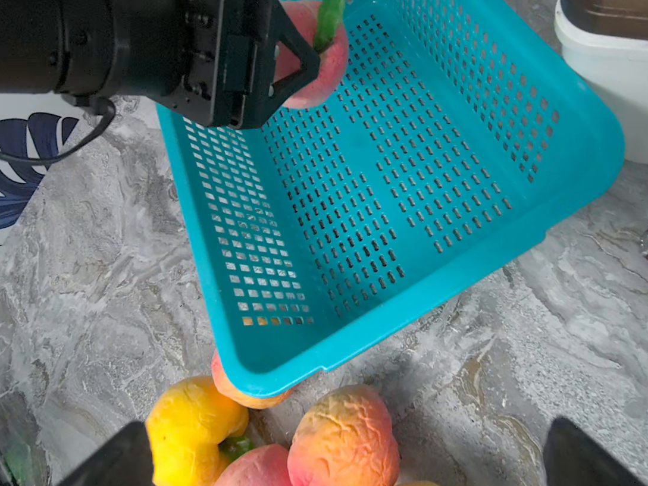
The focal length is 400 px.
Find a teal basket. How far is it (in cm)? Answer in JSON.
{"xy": [355, 210], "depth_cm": 36.3}
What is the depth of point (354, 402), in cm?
26.2
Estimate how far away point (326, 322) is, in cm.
34.0
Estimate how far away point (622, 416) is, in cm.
25.1
